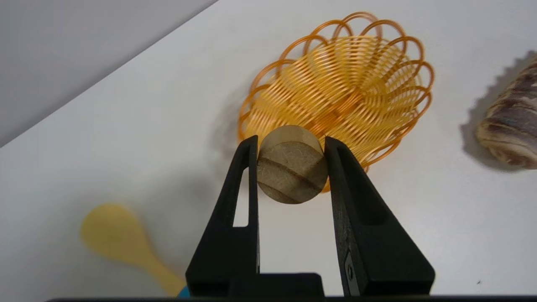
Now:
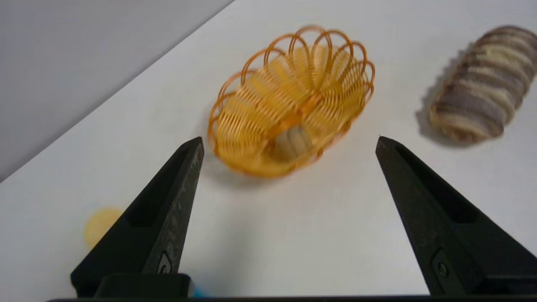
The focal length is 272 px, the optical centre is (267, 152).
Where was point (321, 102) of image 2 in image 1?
[361, 103]
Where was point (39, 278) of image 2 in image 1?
[29, 273]
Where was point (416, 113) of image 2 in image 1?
[461, 126]
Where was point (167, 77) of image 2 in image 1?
[183, 53]
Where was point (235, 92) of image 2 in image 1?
[269, 84]
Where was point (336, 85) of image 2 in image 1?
[379, 84]
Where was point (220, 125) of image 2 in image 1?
[249, 123]
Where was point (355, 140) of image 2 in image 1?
hidden
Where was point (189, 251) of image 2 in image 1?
hidden
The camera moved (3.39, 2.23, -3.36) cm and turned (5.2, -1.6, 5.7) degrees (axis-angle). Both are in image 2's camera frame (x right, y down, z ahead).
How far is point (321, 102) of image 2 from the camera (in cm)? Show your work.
Match in image 1: (361, 103)
Lens distortion: small
With the camera's turn undone = (361, 103) rotated by (-5.2, 1.6, -5.7) degrees = (364, 118)
Disparity in x = 364 - 321 = 43 px
Pixels from centre = 364 - 267 = 97 px
Depth = (focal length × move right - pixels from centre × move ahead) / disparity = (272 × 3.39 - 97 × (-3.36)) / 43 = (922.08 - (-325.92)) / 43 = 1248 / 43 = 29.0 cm
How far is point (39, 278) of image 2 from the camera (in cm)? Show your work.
Match in image 1: (29, 273)
Lens distortion: small
With the camera's turn undone = (29, 273) rotated by (-5.2, 1.6, -5.7) degrees = (45, 324)
Disparity in y = 324 - 278 = 46 px
Pixels from centre = 324 - 152 = 172 px
Depth = (focal length × move down - pixels from centre × move ahead) / disparity = (272 × 2.23 - 172 × (-3.36)) / 46 = (606.56 - (-577.92)) / 46 = 1184.48 / 46 = 25.7 cm
